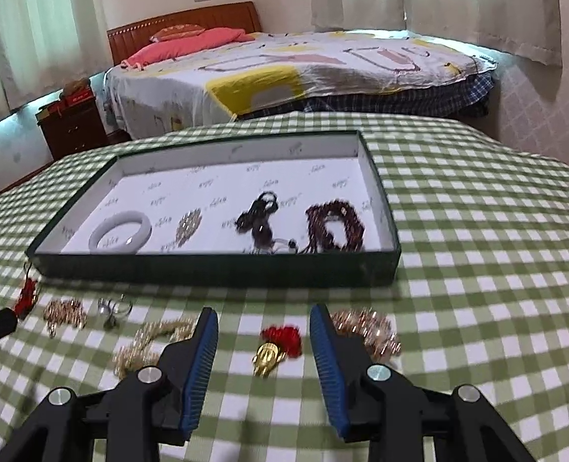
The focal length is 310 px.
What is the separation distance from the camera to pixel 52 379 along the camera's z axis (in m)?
0.156

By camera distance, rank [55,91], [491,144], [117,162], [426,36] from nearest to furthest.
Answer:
[117,162]
[491,144]
[426,36]
[55,91]

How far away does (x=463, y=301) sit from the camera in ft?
0.609

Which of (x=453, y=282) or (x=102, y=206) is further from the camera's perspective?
(x=102, y=206)

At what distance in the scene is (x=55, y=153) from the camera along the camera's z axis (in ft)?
5.573

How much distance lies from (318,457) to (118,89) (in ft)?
6.159

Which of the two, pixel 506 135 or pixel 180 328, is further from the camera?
pixel 506 135

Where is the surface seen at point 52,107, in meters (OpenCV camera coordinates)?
(-1.583, -0.883, 1.565)

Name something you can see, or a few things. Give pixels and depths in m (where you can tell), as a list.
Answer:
- red-tasselled gold charm [275,348]: 0.171 m
- white bangle [121,232]

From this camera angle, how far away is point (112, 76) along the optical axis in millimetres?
1626

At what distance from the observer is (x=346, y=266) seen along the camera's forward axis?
19.3 centimetres

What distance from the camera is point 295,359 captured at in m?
0.170

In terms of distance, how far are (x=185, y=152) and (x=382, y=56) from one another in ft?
2.822

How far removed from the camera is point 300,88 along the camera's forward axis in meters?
0.637

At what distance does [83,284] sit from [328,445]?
0.779 feet

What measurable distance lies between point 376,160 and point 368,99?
20.12 inches

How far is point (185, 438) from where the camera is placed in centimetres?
6.0

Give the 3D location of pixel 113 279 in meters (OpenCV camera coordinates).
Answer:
(-0.141, 0.040, 0.227)
